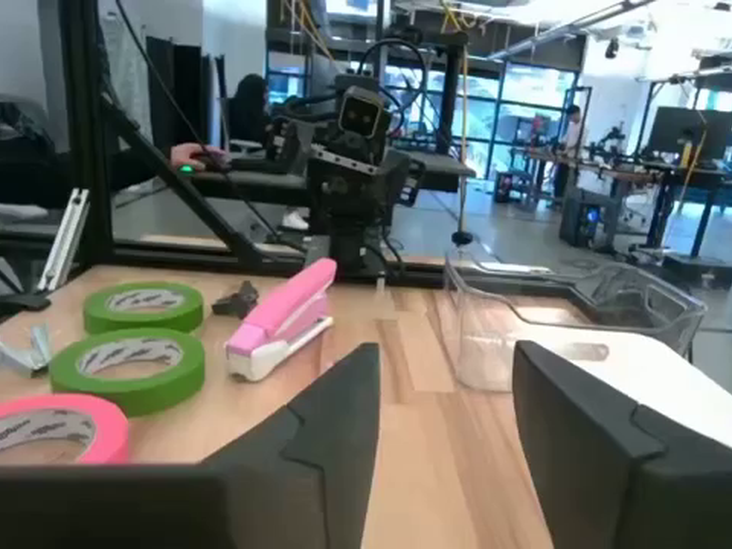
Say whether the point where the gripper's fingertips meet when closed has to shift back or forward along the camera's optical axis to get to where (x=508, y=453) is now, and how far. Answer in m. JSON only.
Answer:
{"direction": "forward", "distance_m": 0.287}

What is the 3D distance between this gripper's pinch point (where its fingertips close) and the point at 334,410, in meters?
0.042

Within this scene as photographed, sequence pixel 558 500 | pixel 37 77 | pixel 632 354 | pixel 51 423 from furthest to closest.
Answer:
pixel 37 77
pixel 632 354
pixel 51 423
pixel 558 500

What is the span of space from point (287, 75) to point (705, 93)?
4.254m

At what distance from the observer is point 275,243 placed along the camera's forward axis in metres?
0.927

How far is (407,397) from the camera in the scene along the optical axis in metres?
0.468

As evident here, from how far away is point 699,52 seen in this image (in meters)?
4.711

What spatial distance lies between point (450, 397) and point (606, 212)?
489.6cm

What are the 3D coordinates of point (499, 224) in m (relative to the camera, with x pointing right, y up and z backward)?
(1.408, 0.518, -5.105)

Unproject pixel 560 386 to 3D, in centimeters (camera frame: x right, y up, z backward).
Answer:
(3.2, -1.9, -7.9)

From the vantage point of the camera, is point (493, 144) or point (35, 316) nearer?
point (35, 316)

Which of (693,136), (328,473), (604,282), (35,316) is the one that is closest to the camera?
(328,473)

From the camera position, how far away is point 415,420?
1.421 feet

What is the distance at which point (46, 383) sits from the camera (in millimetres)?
442

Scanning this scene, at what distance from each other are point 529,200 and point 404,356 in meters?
5.355

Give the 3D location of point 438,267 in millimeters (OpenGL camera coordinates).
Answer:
(124, 11, -829)

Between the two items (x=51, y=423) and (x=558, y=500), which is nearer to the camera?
(x=558, y=500)

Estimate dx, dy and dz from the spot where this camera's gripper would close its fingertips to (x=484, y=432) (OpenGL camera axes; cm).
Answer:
(8.4, -11.8, -31.4)

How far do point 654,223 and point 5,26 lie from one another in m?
5.360

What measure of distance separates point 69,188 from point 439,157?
99.5cm

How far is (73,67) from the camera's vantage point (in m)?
0.650

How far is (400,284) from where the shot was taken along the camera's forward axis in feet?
2.531

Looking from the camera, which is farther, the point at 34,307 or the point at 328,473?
the point at 34,307

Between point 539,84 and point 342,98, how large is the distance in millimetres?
5242

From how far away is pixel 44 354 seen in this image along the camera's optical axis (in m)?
0.459

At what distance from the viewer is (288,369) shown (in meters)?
0.499

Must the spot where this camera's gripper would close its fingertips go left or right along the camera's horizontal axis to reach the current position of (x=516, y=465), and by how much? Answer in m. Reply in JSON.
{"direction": "right", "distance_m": 0.100}
